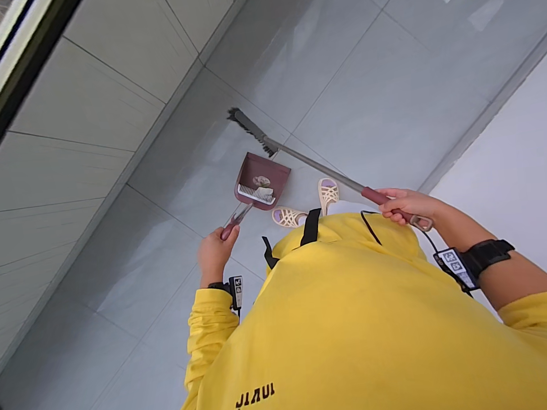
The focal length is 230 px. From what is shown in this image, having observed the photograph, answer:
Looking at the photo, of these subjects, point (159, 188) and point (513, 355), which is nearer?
point (513, 355)

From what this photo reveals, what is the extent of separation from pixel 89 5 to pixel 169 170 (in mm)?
1054

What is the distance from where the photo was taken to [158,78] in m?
1.04

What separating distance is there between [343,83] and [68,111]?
1549mm

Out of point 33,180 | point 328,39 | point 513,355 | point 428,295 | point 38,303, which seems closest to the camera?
point 513,355

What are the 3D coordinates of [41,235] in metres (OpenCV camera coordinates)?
(-1.164, 0.152, 1.166)

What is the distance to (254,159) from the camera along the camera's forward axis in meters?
1.38

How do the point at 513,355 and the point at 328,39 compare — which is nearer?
the point at 513,355

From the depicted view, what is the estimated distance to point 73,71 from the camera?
72.2 cm

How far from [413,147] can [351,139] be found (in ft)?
1.34

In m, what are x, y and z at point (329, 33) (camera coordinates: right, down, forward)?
(0.472, -1.437, 1.948)

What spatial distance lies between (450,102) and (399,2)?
69.0 centimetres

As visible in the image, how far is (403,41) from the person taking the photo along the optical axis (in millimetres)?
1407

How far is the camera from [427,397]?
0.563 ft

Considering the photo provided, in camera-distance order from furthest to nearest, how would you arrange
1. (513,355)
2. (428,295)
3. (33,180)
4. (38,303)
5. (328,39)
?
(328,39)
(38,303)
(33,180)
(428,295)
(513,355)

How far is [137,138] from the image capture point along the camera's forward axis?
3.968ft

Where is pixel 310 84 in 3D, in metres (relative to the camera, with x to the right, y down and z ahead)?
(0.313, -1.019, 1.959)

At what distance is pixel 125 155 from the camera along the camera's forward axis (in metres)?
1.24

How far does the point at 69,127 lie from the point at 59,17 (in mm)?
370

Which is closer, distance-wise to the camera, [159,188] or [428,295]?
[428,295]

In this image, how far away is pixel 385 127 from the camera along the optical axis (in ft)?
5.38

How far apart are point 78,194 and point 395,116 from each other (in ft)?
6.52

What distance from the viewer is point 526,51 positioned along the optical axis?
141.4 cm
